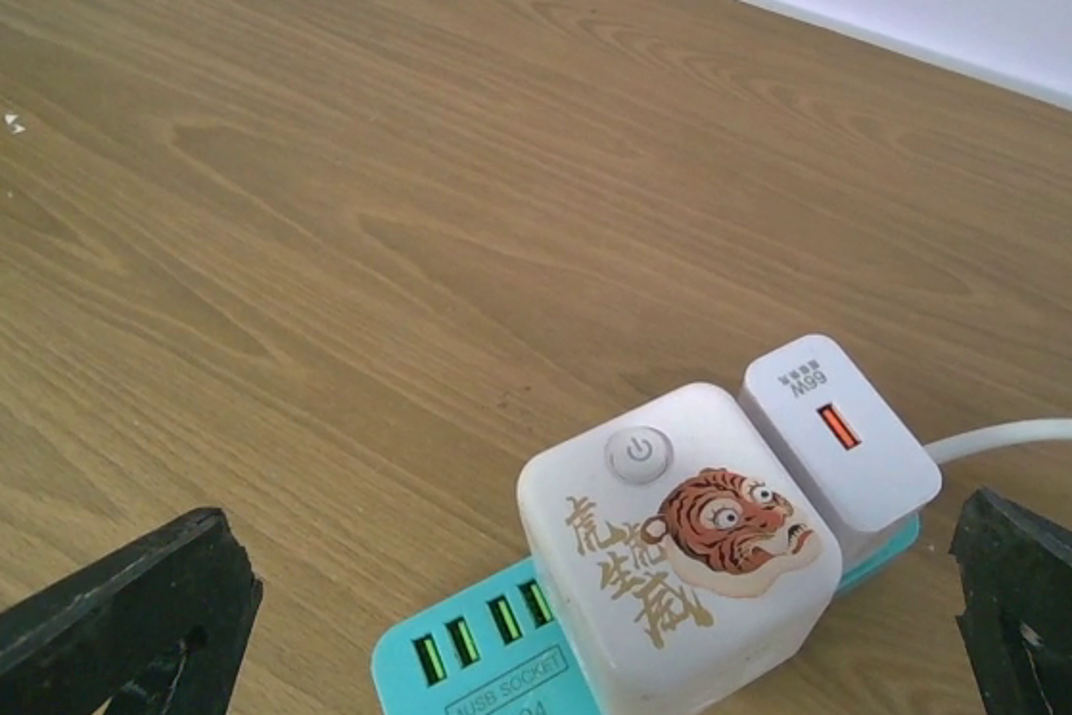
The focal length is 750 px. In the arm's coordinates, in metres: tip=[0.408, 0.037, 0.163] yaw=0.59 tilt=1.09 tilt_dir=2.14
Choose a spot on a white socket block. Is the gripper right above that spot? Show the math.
White socket block: at (862, 468)
Spot straight below the gripper: (593, 646)
Gap right in the picture ≈ 0.064 m
Gap up in the picture ≈ 0.040 m
Picture right, in the arm's axes = (cos(yaw), sin(yaw)) = (cos(0.59), sin(0.59)) = (0.831, 0.556)
Picture up, in the arm's axes = (-sin(yaw), cos(yaw)) = (-0.556, 0.831)
Move = gap right × picture right + gap up × picture up = 0.064 × (0.831, 0.556) + 0.040 × (-0.556, 0.831) = (0.031, 0.069) m
New position = tip + move = (0.408, 0.037) + (0.031, 0.069) = (0.439, 0.106) m
Length of the move = √(0.031² + 0.069²) = 0.076 m
Lined up (within 0.02 m)? 0.076 ≥ 0.02, so no
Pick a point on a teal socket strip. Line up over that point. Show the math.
Teal socket strip: at (478, 671)
Spot straight below the gripper: (593, 646)
Gap right in the picture ≈ -0.028 m
Gap up in the picture ≈ 0.004 m
Picture right, in the arm's axes = (cos(yaw), sin(yaw)) = (cos(0.59), sin(0.59)) = (0.831, 0.556)
Picture up, in the arm's axes = (-sin(yaw), cos(yaw)) = (-0.556, 0.831)
Move = gap right × picture right + gap up × picture up = -0.028 × (0.831, 0.556) + 0.004 × (-0.556, 0.831) = (-0.025, -0.012) m
New position = tip + move = (0.408, 0.037) + (-0.025, -0.012) = (0.383, 0.025) m
Length of the move = √((-0.025)² + (-0.012)²) = 0.028 m
Lined up before moving (within 0.02 m)? 0.028 ≥ 0.02, so no
